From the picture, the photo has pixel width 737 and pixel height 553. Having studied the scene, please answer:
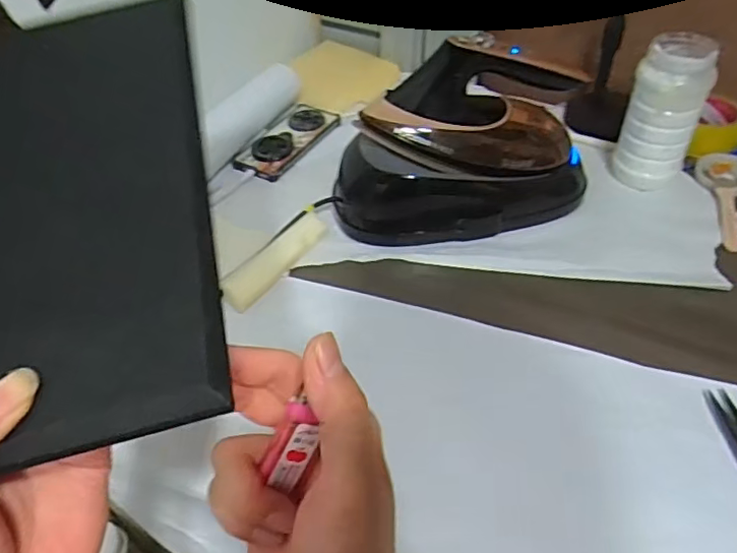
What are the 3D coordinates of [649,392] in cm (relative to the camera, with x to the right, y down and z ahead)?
(25.1, 10.4, 52.6)

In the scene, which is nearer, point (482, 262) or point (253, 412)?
point (253, 412)

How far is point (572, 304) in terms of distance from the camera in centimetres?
65.5

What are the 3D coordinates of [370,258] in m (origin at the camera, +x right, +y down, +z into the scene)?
(0.002, -0.021, 0.682)

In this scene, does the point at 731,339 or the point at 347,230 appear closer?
the point at 731,339

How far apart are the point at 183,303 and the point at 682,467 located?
443 mm

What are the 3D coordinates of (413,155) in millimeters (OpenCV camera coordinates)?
(49, -135, 651)

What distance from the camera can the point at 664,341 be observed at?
617 millimetres

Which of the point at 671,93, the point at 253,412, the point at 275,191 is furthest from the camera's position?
the point at 275,191

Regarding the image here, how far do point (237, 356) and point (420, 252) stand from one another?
0.45 meters

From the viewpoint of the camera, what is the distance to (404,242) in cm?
68.4

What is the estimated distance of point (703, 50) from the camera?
0.63m

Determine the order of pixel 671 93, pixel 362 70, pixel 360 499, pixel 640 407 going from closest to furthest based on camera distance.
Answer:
pixel 360 499 → pixel 640 407 → pixel 671 93 → pixel 362 70

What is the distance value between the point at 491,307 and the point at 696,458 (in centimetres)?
25.9

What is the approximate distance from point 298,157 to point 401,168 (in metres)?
0.21

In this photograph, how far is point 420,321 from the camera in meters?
0.60

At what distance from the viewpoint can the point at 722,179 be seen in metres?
0.71

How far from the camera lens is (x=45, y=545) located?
0.23 meters

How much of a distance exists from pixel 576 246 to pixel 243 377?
52.1cm

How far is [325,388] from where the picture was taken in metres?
0.21

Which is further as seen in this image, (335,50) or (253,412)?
(335,50)

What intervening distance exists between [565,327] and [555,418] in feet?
0.50

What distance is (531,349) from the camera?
0.56m
